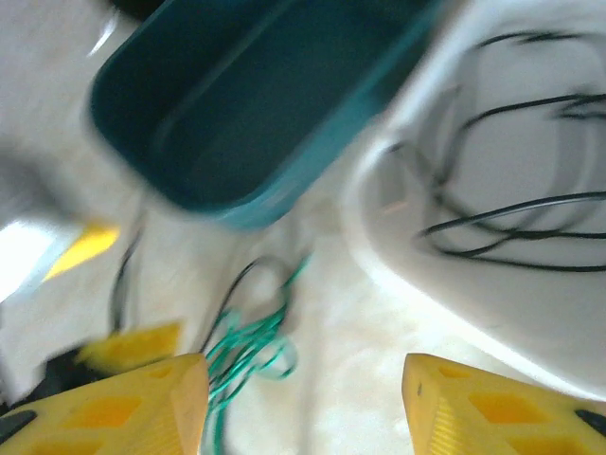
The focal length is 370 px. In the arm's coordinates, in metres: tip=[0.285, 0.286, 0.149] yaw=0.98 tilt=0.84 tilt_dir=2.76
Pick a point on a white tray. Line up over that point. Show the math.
White tray: at (540, 321)
Going straight down, the gripper lands at: (357, 372)
Gap right in the image ≈ 0.102 m
Gap up in the image ≈ 0.025 m
Image right, in the arm's axes = (cos(yaw), sin(yaw)) = (cos(0.98), sin(0.98)) = (0.557, 0.830)
Image up, in the arm's axes = (-sin(yaw), cos(yaw)) = (-0.830, 0.557)
Move = gap right × image right + gap up × image up = 0.102 × (0.557, 0.830) + 0.025 × (-0.830, 0.557) = (0.036, 0.099) m
Target = tip + move = (0.285, 0.286) + (0.036, 0.099) = (0.321, 0.385) m
Distance to move = √(0.036² + 0.099²) = 0.105 m
Lined up to begin with (within 0.02 m)? 0.105 ≥ 0.02, so no
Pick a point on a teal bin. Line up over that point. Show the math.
Teal bin: at (230, 100)
Going straight down, the gripper lands at: (357, 372)
Gap right in the image ≈ -0.089 m
Gap up in the image ≈ 0.205 m
Image right, in the arm's axes = (cos(yaw), sin(yaw)) = (cos(0.98), sin(0.98)) = (0.557, 0.830)
Image up, in the arm's axes = (-sin(yaw), cos(yaw)) = (-0.830, 0.557)
Move = gap right × image right + gap up × image up = -0.089 × (0.557, 0.830) + 0.205 × (-0.830, 0.557) = (-0.220, 0.040) m
Target = tip + move = (0.285, 0.286) + (-0.220, 0.040) = (0.065, 0.326) m
Distance to move = √((-0.220)² + 0.040²) = 0.224 m
Lined up to begin with (within 0.02 m)? 0.224 ≥ 0.02, so no
